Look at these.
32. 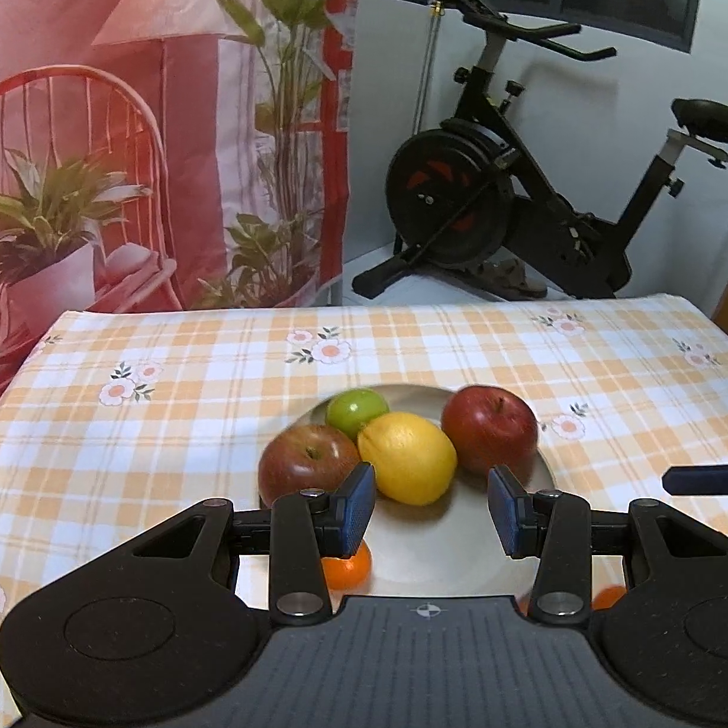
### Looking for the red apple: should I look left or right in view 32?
right

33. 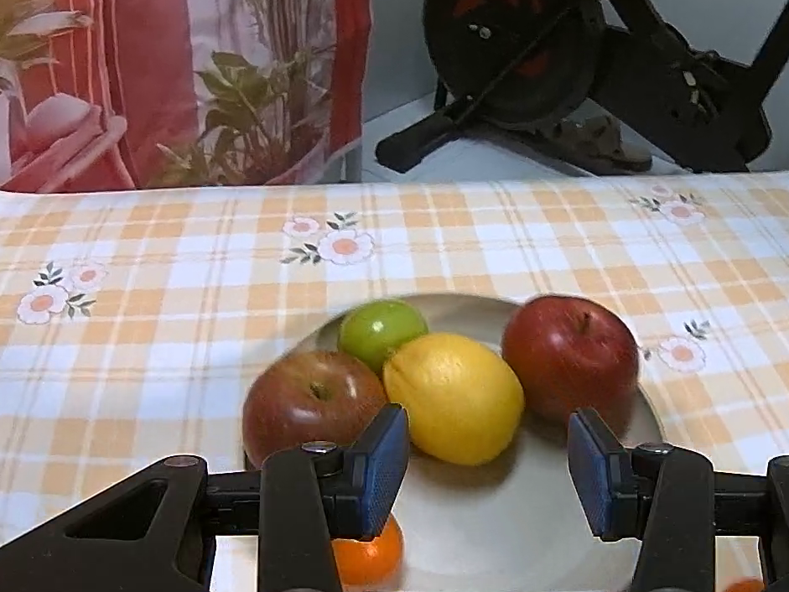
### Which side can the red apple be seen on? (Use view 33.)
right

